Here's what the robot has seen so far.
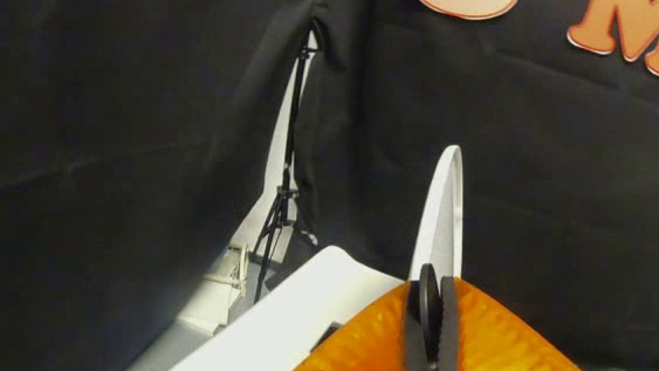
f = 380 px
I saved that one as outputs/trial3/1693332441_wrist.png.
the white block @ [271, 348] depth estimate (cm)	38
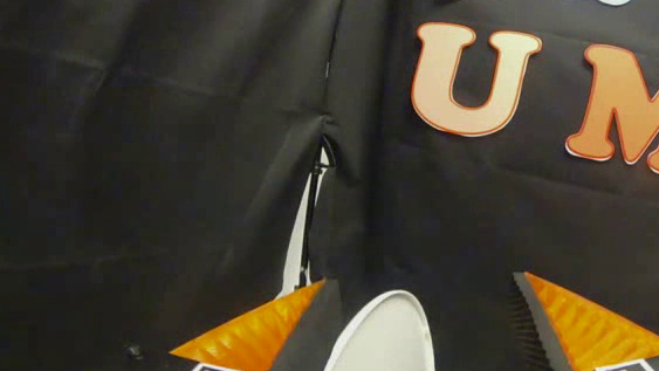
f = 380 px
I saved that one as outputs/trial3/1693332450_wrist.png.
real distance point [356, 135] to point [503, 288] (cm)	73
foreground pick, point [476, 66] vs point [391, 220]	point [476, 66]
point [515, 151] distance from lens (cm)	93
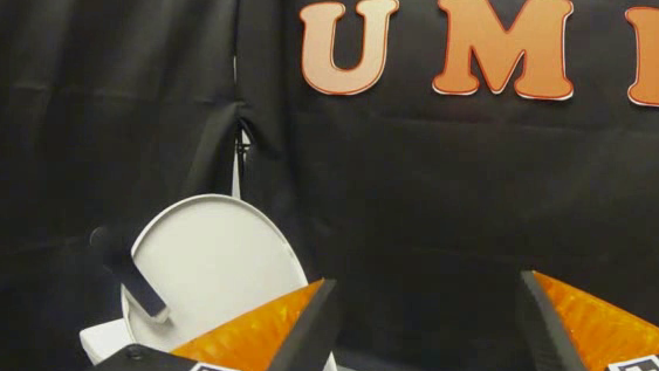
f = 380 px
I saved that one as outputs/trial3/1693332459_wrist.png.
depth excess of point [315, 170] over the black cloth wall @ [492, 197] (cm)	31
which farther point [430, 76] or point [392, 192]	point [392, 192]
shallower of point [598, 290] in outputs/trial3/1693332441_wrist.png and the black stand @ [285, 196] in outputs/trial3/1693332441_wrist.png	point [598, 290] in outputs/trial3/1693332441_wrist.png
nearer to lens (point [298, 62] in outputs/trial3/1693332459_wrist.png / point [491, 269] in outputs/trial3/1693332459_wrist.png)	point [491, 269] in outputs/trial3/1693332459_wrist.png
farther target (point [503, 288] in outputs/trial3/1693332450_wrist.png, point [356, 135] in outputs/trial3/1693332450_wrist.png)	point [356, 135] in outputs/trial3/1693332450_wrist.png
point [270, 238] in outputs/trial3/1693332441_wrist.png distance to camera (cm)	146
